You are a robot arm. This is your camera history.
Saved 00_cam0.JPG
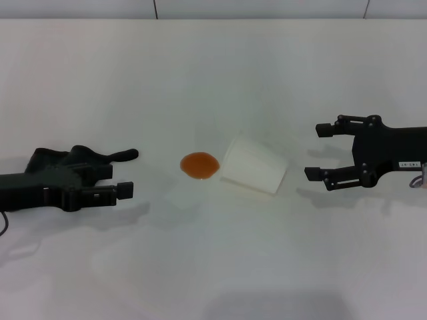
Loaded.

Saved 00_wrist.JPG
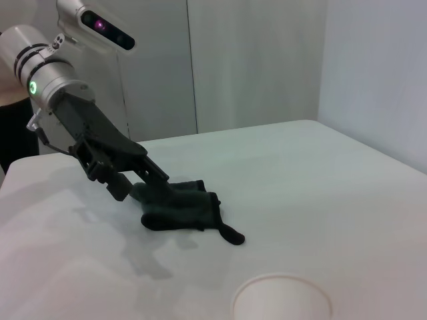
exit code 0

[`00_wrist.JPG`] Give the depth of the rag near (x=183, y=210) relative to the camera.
0.483 metres
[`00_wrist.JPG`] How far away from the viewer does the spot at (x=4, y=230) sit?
0.481 metres
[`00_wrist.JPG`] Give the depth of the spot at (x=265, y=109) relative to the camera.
1.334 metres
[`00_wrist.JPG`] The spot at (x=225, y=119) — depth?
1.696 metres
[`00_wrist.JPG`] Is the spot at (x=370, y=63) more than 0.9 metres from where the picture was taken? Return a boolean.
false
